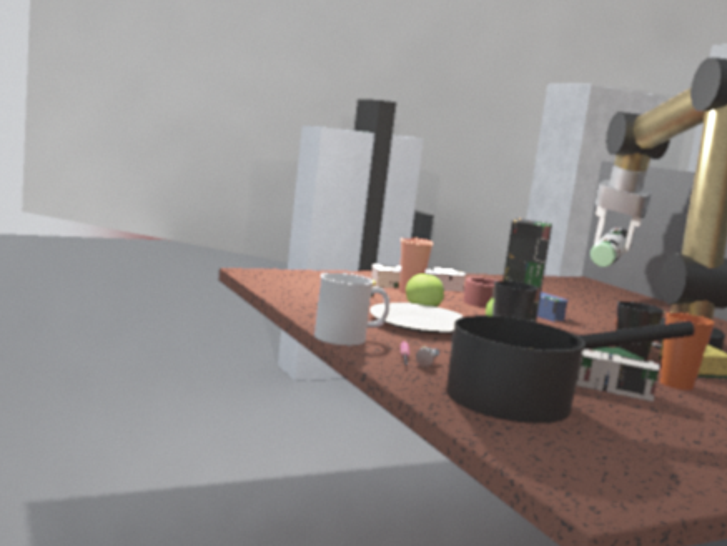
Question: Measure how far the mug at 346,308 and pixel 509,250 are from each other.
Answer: 1.3 ft

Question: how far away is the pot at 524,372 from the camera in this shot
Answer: 3.2 ft

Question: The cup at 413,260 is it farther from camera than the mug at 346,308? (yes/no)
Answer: Yes

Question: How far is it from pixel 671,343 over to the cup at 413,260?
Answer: 1.9 ft

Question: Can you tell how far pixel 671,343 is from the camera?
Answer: 3.9 ft

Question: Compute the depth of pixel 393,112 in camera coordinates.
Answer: 9.3 ft

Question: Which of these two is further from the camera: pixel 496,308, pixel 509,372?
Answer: Pixel 496,308

